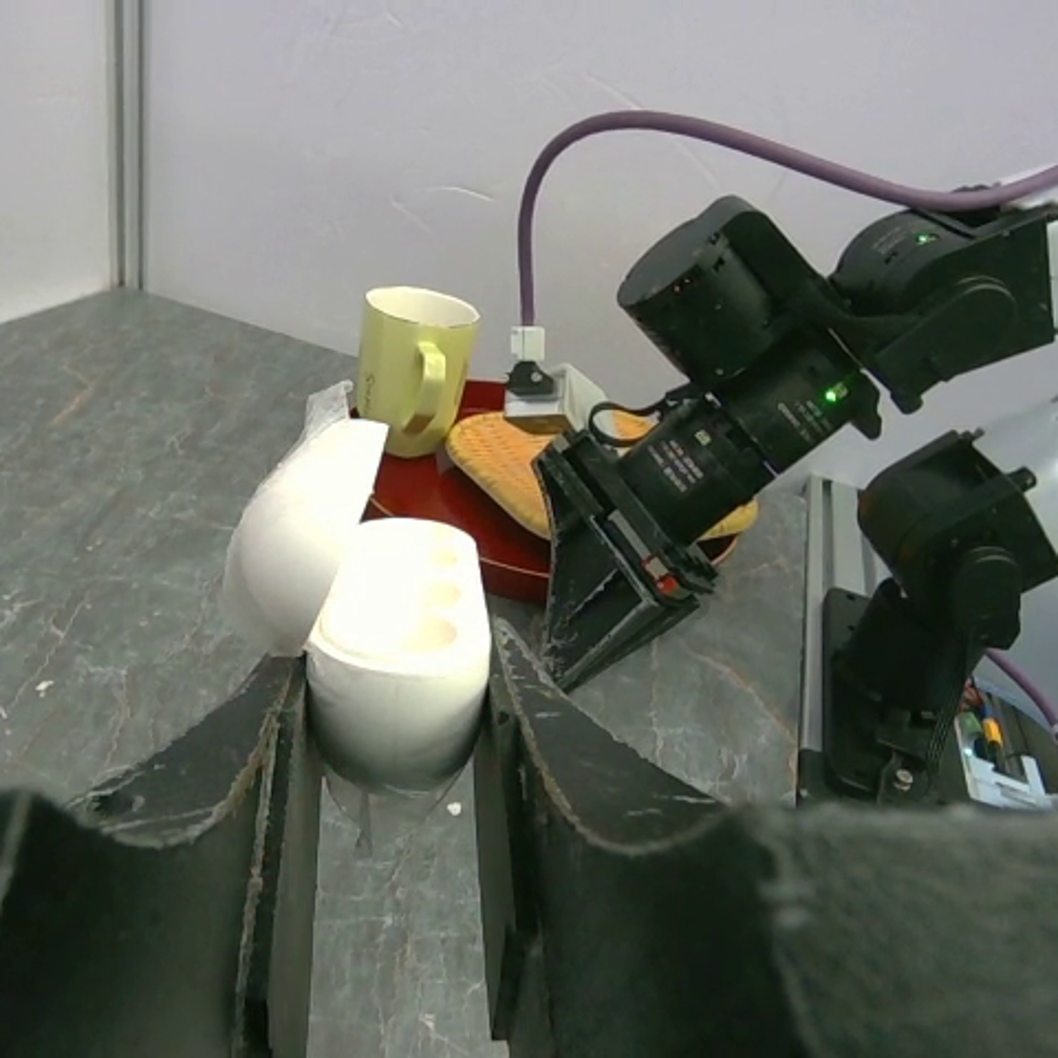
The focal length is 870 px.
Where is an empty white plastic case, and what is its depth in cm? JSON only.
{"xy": [397, 629], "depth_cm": 11.3}
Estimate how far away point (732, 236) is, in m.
0.357
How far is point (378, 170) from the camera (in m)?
0.797
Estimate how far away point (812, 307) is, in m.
0.362
